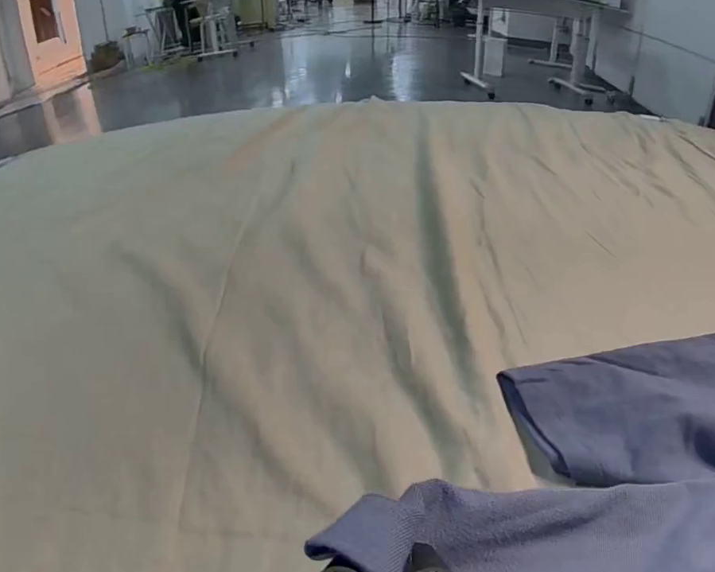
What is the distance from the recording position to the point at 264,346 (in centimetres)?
29.0

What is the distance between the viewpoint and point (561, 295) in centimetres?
32.3

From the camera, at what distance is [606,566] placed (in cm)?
14.1

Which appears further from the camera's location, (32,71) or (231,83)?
(32,71)

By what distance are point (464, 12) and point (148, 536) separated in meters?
7.22

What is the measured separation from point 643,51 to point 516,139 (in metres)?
3.12

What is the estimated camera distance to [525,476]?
20.5 centimetres

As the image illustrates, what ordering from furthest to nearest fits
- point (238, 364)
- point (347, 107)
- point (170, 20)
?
point (170, 20)
point (347, 107)
point (238, 364)

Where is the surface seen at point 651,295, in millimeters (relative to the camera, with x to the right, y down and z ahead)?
(240, 1, 321)

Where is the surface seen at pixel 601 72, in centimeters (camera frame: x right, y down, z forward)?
(206.9, -194.1, 334.8)

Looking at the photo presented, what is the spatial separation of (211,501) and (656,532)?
0.700 feet

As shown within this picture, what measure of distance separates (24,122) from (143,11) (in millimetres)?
2506

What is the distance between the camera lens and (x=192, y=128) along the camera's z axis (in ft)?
2.39

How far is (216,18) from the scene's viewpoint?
466.9cm

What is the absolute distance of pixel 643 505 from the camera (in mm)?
156

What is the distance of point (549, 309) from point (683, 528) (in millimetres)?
187

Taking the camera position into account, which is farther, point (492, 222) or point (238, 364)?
point (492, 222)

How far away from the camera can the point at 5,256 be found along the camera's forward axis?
0.43 metres

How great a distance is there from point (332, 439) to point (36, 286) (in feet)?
1.12

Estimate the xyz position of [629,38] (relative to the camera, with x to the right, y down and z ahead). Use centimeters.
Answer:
(202.6, -200.0, 278.8)

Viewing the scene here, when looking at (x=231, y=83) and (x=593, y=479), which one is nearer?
(x=593, y=479)

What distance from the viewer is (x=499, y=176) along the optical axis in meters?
0.50

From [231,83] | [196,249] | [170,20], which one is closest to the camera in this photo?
[196,249]
